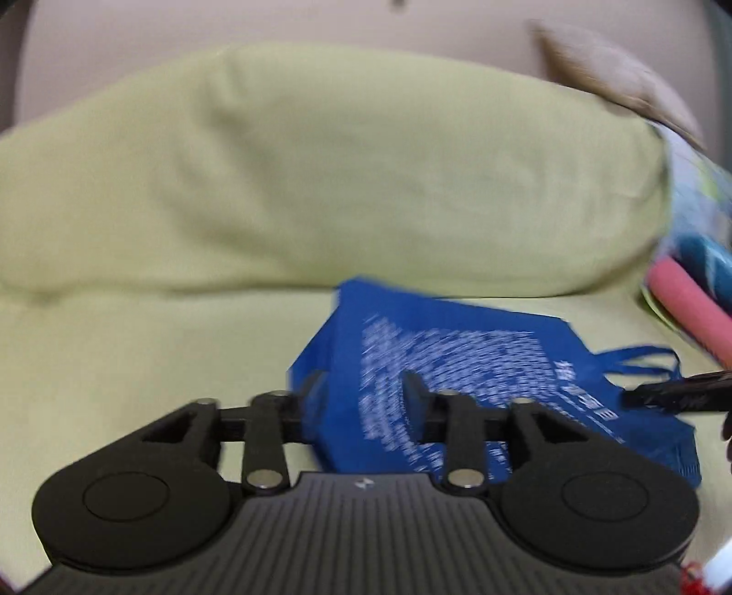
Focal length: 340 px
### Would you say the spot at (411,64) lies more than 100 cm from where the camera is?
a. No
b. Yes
a

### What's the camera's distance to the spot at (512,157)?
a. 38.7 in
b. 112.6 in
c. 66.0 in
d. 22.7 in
d

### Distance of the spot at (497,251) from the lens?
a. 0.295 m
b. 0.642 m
b

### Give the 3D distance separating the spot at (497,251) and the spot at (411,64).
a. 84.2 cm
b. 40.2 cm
b

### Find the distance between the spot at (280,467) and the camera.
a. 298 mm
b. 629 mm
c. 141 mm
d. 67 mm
d

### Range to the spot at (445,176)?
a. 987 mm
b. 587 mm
b

